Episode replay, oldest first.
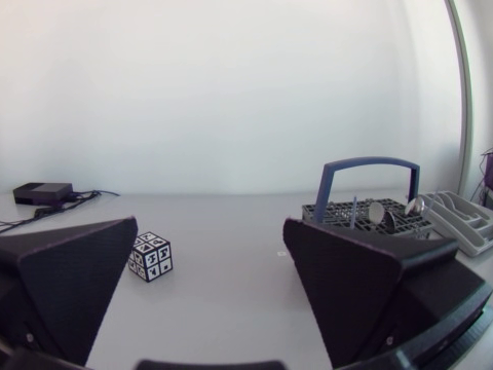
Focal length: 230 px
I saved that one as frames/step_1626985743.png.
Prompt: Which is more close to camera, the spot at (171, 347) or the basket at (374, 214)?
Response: spot at (171, 347)

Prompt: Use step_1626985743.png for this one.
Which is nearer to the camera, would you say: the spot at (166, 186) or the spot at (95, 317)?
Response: spot at (95, 317)

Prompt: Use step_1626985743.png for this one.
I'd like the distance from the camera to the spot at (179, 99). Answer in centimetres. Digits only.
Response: 71.8

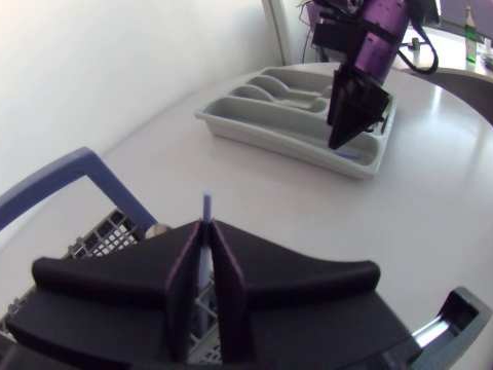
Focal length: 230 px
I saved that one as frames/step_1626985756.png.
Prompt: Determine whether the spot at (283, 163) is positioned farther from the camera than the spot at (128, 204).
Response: yes

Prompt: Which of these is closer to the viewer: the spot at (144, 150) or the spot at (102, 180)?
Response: spot at (102, 180)

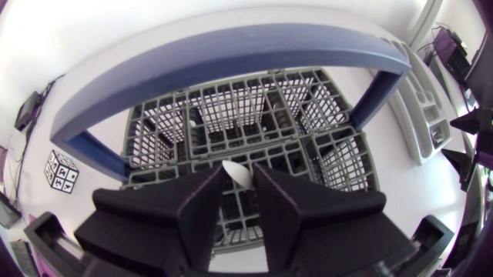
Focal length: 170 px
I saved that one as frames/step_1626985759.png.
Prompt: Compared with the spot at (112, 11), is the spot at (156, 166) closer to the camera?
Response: yes

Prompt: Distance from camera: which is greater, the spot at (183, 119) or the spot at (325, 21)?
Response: spot at (325, 21)

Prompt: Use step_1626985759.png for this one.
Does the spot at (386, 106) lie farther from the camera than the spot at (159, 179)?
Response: yes

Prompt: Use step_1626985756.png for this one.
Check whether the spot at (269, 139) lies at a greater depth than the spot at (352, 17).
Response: yes

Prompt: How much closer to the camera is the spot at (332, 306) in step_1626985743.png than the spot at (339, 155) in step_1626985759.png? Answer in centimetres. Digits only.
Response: 5.7

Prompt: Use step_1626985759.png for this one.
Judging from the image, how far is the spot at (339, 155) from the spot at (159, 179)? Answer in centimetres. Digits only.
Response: 14.8

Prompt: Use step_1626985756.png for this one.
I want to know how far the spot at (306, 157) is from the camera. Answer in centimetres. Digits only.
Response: 35.3

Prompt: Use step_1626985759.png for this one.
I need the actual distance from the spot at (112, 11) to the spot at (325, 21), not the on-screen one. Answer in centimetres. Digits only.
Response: 66.6

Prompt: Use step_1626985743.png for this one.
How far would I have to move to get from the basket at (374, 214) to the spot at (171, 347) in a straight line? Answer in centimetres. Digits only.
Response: 34.5

